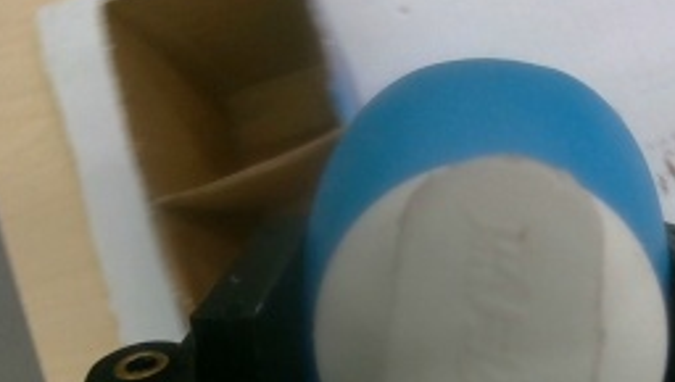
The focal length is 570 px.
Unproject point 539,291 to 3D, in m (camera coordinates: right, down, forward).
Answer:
(0.024, 0.012, 0.066)

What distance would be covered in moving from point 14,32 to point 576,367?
0.544 m

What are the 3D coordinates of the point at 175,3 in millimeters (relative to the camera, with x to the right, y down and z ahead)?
(-81, -95, 313)

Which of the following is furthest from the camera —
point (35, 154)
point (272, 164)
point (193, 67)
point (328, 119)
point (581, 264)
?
point (35, 154)

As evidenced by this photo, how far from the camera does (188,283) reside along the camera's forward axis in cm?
27.9

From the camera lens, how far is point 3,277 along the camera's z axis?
1.214 metres

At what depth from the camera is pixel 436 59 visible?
16.69 inches

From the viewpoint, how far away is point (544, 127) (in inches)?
3.03

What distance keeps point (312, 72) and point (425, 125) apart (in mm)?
363

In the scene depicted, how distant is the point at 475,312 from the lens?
0.068 metres

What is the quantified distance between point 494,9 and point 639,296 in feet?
1.279

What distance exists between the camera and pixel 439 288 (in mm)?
69

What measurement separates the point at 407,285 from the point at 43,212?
0.486 meters

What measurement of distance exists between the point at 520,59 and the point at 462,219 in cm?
37.6

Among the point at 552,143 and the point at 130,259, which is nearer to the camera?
the point at 552,143

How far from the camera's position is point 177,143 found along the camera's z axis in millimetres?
330

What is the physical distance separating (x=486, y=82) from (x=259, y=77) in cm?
36.1

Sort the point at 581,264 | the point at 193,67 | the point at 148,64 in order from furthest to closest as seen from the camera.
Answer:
1. the point at 193,67
2. the point at 148,64
3. the point at 581,264

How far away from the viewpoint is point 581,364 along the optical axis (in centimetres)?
6.6

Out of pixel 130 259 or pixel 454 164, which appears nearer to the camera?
pixel 454 164

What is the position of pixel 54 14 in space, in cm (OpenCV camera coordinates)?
(-22.0, -13.8, 49.6)

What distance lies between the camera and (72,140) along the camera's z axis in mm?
482

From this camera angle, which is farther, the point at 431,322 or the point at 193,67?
the point at 193,67
